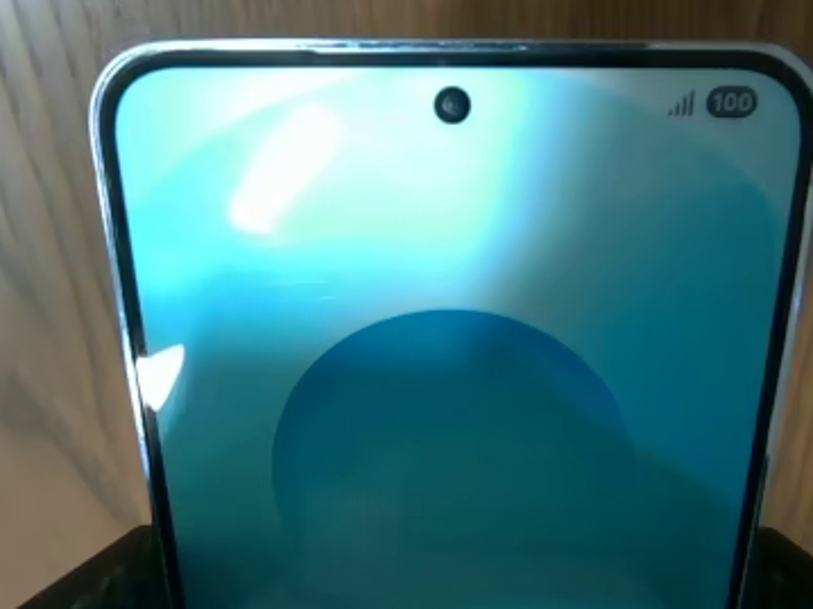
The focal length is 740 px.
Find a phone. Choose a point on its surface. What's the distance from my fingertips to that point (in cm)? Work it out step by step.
Where the fingertips would meet: at (437, 576), depth ≈ 9.5 cm
Phone: at (456, 238), depth ≈ 7.4 cm
Ahead = object depth − fingertip depth = 7.4 − 9.5 = -2.1 cm
Right of the fingertips ≈ 0.2 cm
Down from the fingertips ≈ -4.1 cm
Straight-line distance = √(ahead² + right² + down²) = √((-2.1)² + 0.2² + (-4.1)²) = 4.6 cm
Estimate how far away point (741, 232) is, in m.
0.073
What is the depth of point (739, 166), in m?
0.071
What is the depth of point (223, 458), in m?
0.083
